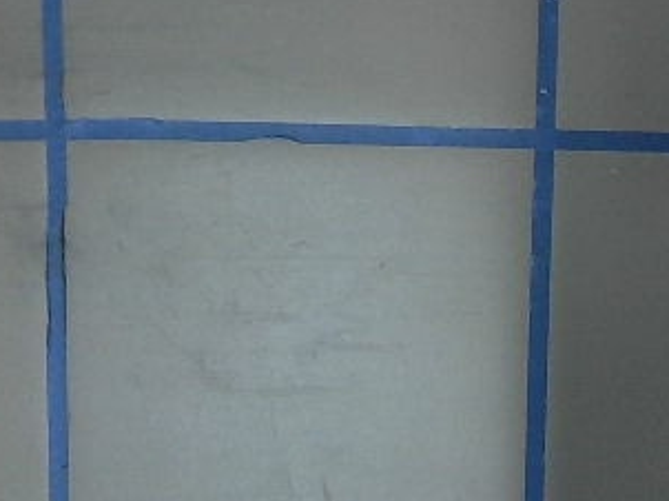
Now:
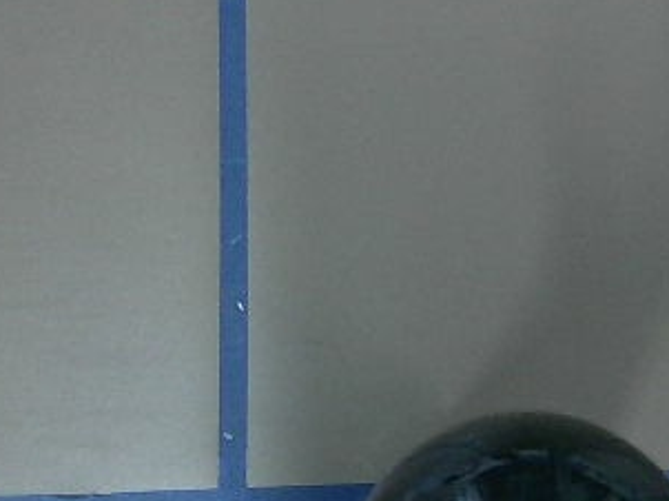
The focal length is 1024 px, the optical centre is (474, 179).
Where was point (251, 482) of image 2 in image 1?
[559, 125]
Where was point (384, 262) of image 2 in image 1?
out of view
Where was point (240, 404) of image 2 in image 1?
[552, 69]
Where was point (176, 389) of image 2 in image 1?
[506, 55]
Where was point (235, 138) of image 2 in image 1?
out of view
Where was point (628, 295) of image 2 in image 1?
out of view
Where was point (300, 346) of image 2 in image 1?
[597, 28]
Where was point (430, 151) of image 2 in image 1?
out of view
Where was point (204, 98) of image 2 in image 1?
out of view
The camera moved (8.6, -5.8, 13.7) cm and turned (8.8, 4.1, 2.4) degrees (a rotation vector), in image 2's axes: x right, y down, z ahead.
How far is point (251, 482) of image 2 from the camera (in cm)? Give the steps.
Match in image 1: (559, 125)
Lens distortion: small
Corrected for the turn = (559, 125) rotated by (-8.8, -4.1, -2.4) degrees = (487, 281)
Shift in x = 487 - 251 = 236 px
Pixels from centre = 487 - 474 = 13 px
Depth = (focal length * move right - pixels from centre * move ahead) / shift = (1024 * 8.6 - 13 * 13.7) / 236 = (8806.4 - 178.1) / 236 = 8628.3 / 236 = 36.6 cm
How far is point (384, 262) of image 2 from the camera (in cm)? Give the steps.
Match in image 1: out of view, so can't triangulate
Depth: about 37.7 cm
